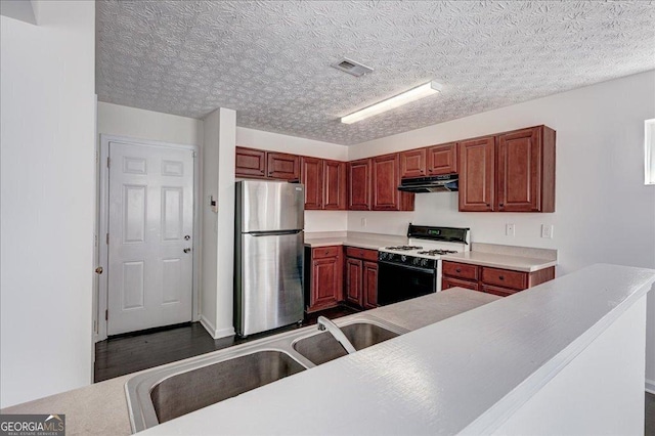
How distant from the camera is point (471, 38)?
190cm

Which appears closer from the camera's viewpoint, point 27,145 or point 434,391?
point 434,391

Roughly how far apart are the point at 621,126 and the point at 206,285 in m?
4.28

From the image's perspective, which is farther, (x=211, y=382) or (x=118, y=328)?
(x=118, y=328)

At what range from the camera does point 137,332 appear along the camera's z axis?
11.2 feet

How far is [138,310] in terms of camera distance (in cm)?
342

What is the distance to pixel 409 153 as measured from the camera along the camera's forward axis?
12.7ft

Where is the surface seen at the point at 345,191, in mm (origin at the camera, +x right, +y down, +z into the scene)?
(276, -402, 4770)

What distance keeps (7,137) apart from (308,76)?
6.11 ft

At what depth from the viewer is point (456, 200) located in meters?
3.67

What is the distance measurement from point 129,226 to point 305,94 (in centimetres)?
237

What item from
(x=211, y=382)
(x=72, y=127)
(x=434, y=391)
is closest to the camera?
(x=434, y=391)

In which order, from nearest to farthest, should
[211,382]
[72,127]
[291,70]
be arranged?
[211,382]
[72,127]
[291,70]

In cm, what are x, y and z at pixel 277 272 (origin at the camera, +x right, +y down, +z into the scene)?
(-56, 62, 351)

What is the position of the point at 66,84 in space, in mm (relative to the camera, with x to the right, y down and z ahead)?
(-1050, -537, 1243)

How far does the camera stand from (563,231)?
9.32ft

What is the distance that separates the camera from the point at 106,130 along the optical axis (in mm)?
3199

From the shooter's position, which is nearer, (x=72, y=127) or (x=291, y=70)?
(x=72, y=127)

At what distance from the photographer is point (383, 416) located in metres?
0.45

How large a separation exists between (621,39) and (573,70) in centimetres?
45

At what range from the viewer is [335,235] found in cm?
500

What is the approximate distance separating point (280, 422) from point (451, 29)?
210 centimetres

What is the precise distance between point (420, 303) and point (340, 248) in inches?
105
